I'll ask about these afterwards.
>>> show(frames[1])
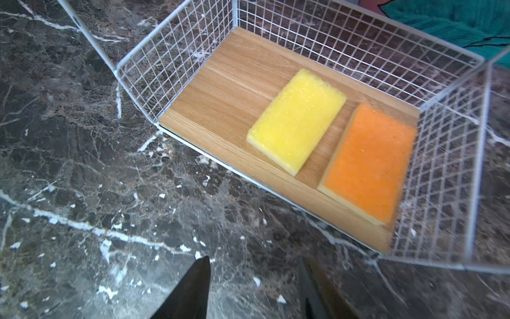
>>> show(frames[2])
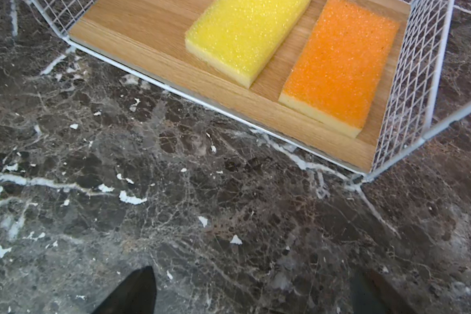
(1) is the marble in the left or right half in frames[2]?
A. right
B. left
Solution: B.
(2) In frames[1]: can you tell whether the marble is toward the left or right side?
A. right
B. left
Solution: B.
